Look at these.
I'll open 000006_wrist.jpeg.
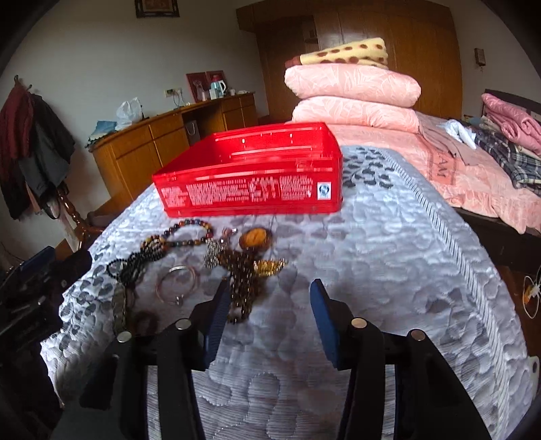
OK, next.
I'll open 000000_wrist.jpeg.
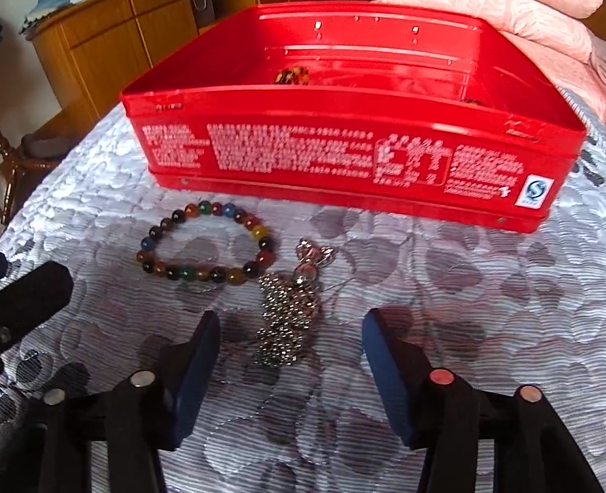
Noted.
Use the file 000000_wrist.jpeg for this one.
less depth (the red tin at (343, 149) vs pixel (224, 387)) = pixel (224, 387)
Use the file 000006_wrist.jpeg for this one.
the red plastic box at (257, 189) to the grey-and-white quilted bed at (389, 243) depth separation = 48 mm
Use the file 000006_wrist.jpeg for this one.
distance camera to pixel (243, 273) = 173 mm
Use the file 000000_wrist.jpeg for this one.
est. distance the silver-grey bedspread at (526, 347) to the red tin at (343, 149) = 123 mm
